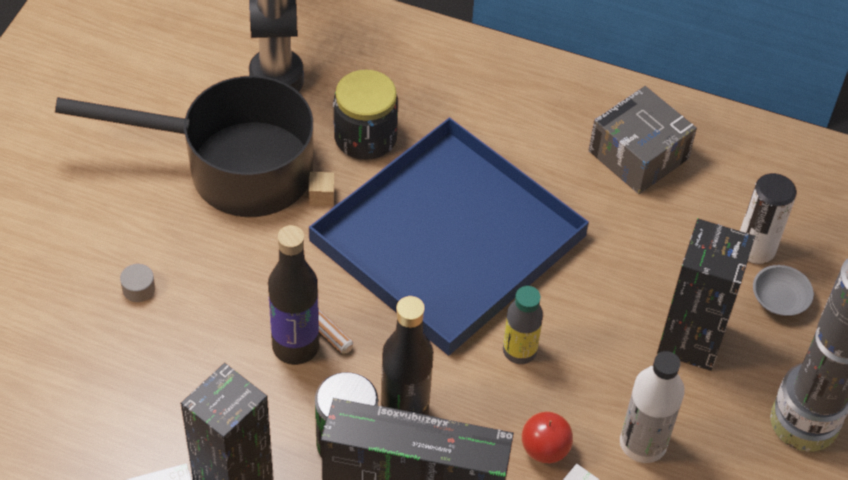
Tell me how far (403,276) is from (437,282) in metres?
0.045

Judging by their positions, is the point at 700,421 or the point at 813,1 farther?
the point at 813,1

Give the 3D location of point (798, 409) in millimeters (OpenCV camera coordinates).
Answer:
(447, 202, 1965)

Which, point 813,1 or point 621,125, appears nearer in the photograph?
point 621,125

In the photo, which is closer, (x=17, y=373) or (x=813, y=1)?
(x=17, y=373)

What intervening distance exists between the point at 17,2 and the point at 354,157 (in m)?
1.585

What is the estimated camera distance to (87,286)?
211.4 centimetres

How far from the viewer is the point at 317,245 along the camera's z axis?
2.159m

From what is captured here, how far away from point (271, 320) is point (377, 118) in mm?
341

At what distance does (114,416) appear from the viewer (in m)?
2.003

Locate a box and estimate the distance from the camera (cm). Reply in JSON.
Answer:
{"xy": [642, 139], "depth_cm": 220.6}

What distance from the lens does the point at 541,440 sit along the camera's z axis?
1947mm

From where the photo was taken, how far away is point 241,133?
89.33 inches

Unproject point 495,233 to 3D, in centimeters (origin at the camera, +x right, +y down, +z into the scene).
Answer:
(9.5, -0.9, 218.6)

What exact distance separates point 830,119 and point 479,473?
2004 millimetres

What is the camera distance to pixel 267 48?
224.6 cm

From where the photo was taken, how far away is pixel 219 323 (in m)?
2.088

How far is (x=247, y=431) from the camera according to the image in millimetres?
1815
